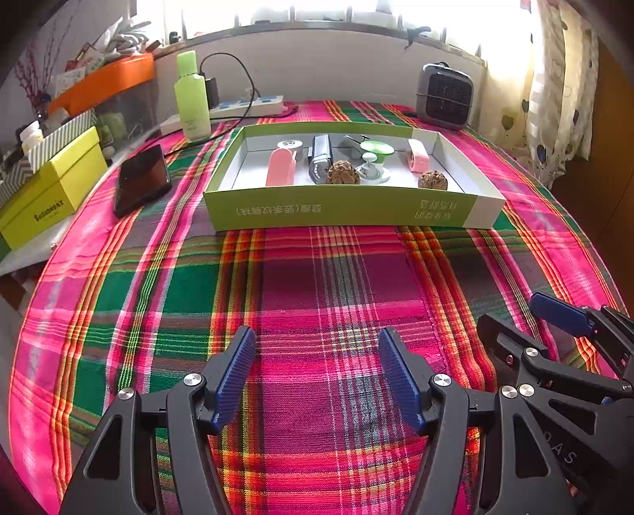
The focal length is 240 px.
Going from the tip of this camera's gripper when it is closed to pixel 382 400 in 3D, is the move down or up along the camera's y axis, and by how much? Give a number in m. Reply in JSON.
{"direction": "down", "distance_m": 0.029}

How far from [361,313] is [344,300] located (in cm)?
1.3

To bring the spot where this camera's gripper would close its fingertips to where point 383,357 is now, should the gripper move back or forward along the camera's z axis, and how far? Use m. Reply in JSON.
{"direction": "back", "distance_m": 0.024}

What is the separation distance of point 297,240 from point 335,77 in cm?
57.2

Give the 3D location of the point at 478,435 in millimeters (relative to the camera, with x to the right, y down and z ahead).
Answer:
(84, 86, 83)

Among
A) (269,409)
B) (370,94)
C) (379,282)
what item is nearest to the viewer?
(269,409)

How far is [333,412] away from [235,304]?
81 mm

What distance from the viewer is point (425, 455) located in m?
0.05

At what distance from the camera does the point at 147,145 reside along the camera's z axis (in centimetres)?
34.2

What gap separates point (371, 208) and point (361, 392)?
0.390 ft

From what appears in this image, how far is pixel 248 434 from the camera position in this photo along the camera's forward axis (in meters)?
0.09

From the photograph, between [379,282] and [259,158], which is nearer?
[379,282]

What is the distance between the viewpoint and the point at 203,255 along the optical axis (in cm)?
16.0

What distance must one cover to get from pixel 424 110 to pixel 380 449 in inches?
20.12

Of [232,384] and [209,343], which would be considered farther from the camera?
[209,343]

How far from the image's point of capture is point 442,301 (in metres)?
0.14

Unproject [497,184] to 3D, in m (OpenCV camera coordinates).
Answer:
(0.241, -0.113, 0.244)

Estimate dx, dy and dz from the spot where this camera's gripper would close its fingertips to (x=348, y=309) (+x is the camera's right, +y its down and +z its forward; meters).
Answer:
(0.018, -0.012, 0.005)

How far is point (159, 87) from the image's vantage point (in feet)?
1.34

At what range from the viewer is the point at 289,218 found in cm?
16.8

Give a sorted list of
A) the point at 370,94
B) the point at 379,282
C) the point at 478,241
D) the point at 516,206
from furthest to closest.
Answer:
the point at 370,94 > the point at 516,206 > the point at 478,241 > the point at 379,282

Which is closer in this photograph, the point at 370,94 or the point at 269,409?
the point at 269,409

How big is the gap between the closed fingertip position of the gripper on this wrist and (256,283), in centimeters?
4.8

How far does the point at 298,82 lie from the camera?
1.593 ft

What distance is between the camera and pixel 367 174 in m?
0.20

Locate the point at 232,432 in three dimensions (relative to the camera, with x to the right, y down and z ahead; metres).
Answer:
(-0.040, 0.077, 0.092)

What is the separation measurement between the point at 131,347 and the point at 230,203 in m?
0.12
